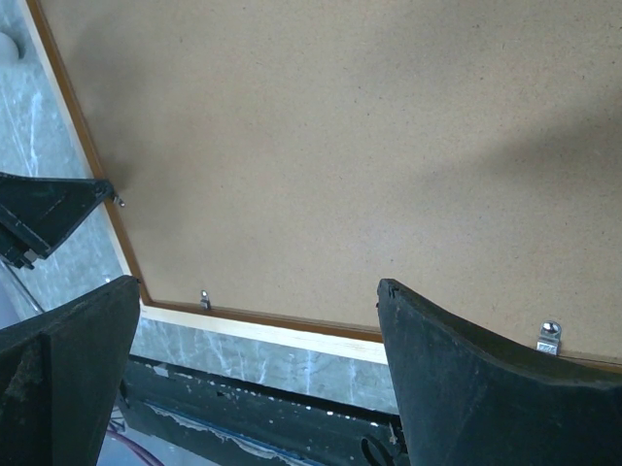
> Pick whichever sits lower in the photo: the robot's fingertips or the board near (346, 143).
The robot's fingertips.
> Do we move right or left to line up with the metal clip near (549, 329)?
Right.
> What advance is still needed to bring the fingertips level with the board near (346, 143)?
Approximately 101 millimeters.
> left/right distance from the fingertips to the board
45 millimeters to the right.
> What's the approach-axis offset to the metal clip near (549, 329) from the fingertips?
Approximately 10 millimeters.
